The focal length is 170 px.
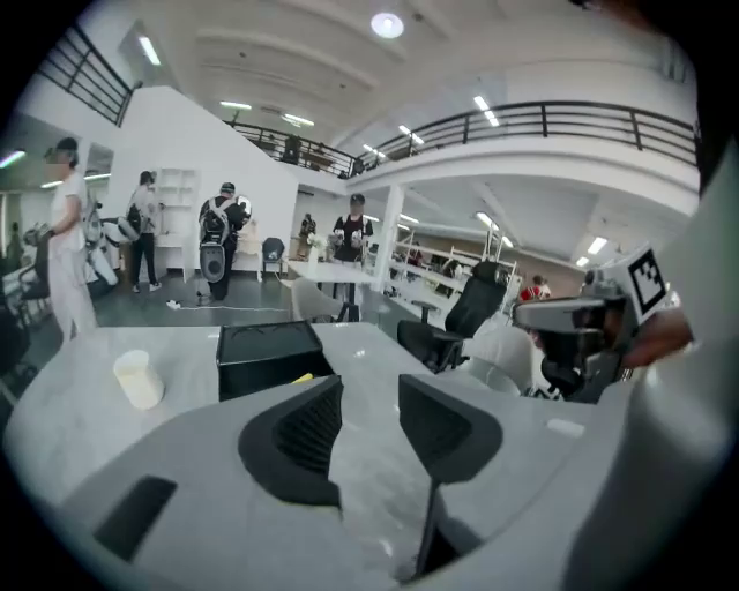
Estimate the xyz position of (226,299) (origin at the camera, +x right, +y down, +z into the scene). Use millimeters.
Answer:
(-2107, 117, 2143)

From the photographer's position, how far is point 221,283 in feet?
6.574

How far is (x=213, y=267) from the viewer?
1739 millimetres

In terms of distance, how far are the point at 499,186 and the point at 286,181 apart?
4.225 metres

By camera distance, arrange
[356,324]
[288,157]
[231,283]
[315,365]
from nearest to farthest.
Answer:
[315,365], [356,324], [231,283], [288,157]

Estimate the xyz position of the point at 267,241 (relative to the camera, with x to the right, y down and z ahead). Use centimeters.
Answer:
(-201.1, -98.0, 305.8)

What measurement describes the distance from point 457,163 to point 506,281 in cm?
248.1

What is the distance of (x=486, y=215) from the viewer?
3.506 metres

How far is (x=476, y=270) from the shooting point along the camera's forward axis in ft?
4.397

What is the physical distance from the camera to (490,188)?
9.291ft

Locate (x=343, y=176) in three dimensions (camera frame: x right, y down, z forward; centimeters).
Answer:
(-89.5, -394.2, 524.9)

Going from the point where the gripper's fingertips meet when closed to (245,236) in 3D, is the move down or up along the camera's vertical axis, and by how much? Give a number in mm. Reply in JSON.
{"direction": "up", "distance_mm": 1124}

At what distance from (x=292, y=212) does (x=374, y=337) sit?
3.585m

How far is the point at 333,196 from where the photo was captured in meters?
5.666

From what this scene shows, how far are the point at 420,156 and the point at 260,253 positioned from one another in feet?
11.797

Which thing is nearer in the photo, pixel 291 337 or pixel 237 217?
pixel 291 337

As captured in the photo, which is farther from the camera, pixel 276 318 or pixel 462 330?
pixel 276 318

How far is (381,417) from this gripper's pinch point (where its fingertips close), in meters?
0.319

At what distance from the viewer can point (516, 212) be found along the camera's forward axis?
3411mm

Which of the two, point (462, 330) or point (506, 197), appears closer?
point (462, 330)

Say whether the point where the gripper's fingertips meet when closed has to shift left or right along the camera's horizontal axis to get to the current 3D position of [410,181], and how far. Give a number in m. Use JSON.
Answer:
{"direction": "right", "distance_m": 0.825}

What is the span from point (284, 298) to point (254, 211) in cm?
185.0

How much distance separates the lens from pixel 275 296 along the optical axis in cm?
266.4

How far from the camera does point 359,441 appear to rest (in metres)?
0.273

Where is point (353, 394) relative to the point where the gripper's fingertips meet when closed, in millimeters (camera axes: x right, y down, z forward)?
(-47, 196, 276)

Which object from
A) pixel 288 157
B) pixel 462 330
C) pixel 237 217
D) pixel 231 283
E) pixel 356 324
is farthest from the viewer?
pixel 288 157

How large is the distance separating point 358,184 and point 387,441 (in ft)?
18.362
